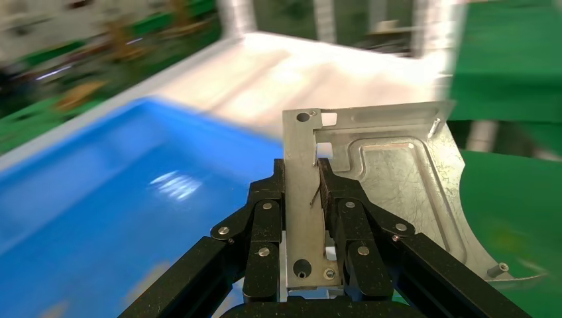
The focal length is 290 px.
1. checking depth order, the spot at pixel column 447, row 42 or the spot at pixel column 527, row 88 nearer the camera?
the spot at pixel column 447, row 42
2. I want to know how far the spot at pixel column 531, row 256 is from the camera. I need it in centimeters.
57.9 centimeters
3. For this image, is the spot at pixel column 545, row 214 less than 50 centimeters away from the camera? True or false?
false
